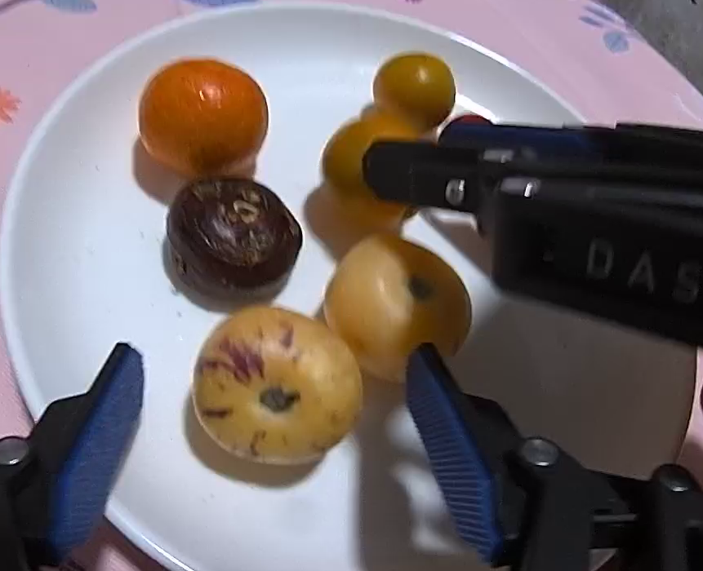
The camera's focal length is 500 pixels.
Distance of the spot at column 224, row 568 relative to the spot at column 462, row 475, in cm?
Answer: A string stretched from the spot at column 462, row 475 to the spot at column 224, row 568 would measure 5.5 centimetres.
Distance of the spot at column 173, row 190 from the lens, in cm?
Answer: Measured from the camera, the spot at column 173, row 190 is 17.4 centimetres away.
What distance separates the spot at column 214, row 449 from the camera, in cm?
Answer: The spot at column 214, row 449 is at a depth of 13.3 centimetres.
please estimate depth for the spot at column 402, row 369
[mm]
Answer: The spot at column 402, row 369 is at a depth of 138 millimetres.
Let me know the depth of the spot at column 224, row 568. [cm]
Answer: The spot at column 224, row 568 lies at roughly 9.6 centimetres from the camera.
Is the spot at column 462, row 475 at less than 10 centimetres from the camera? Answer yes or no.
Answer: yes
